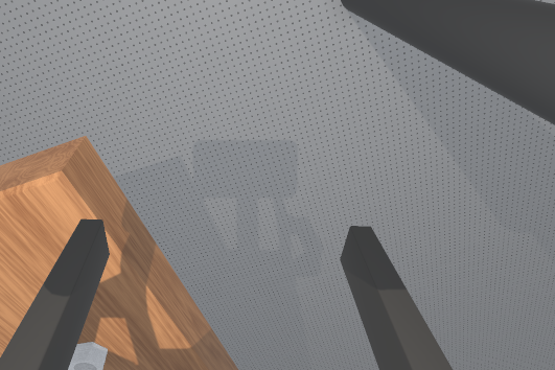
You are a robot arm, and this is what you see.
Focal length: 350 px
Operator: left/right distance from the fingertips to the nut
(a) left 6.5 centimetres (b) right 6.5 centimetres
Robot: a
Operator: Please estimate the fingertips' distance from the spot at 181,296.
(a) 3.7 centimetres (b) 10.8 centimetres (c) 6.3 centimetres (d) 18.5 centimetres
Robot: b
Operator: Robot, is the spot at 120,239 under 10 centimetres from your finger tips?
(a) Yes (b) No
Robot: a
